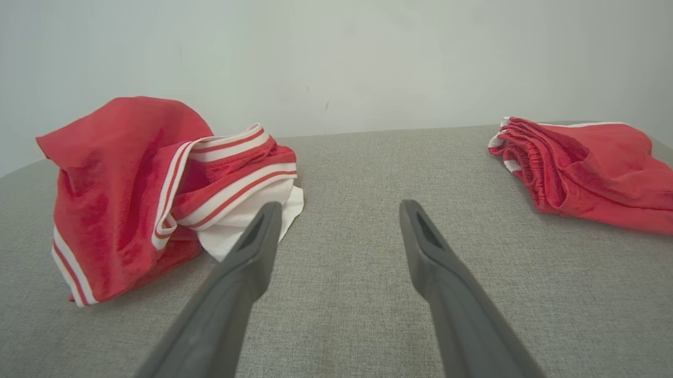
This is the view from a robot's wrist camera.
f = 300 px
Give me the depth of the spot at pixel (327, 267). No need to be exact. Answer: 0.22 m
What depth does the camera see the spot at pixel (64, 110) at? No need to be exact. Answer: 0.70 m
Of the spot at pixel (410, 177) and the spot at pixel (245, 151), which lies nearer to the camera? Answer: the spot at pixel (245, 151)
Give me the range from the camera to the spot at pixel (271, 313). No need to be exact. Answer: 0.20 m
Is the camera closer to the spot at pixel (335, 162) than to the spot at pixel (225, 233)? (yes/no) Answer: no
Measure the straight-line distance from the spot at pixel (327, 267) to the spot at pixel (410, 177). No need to be exact. Answer: 0.14 m
What's the length of the vector from the spot at pixel (335, 162) to the spot at pixel (245, 151)? No need to be exact. Answer: 0.13 m
